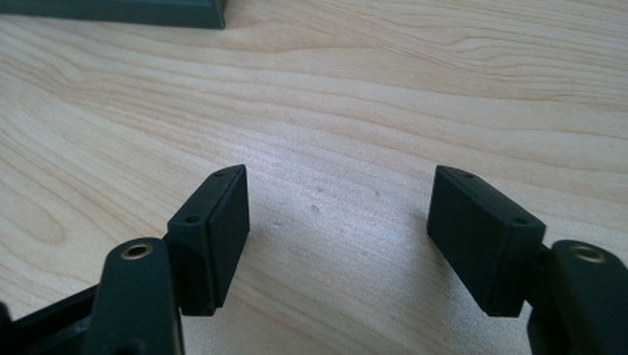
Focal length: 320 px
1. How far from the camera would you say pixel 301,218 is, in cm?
11.1
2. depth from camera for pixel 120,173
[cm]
12.3
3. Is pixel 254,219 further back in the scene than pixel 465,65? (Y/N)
N
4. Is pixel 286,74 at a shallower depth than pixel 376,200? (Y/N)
N
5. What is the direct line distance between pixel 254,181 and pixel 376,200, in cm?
4.5
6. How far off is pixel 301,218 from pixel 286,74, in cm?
7.0
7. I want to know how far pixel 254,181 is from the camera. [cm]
11.9
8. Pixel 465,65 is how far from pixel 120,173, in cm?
15.2
